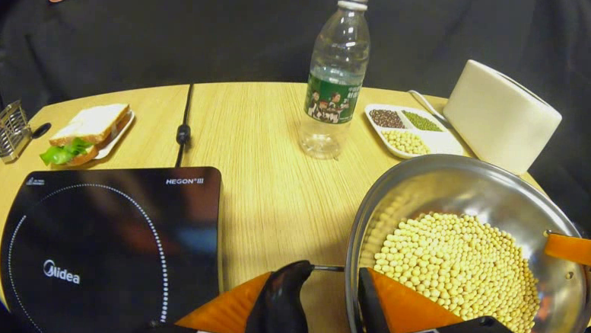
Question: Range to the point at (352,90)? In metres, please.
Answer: 0.204

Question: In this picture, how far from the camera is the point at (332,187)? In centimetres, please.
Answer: 23.7

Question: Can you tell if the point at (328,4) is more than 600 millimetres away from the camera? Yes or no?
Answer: no

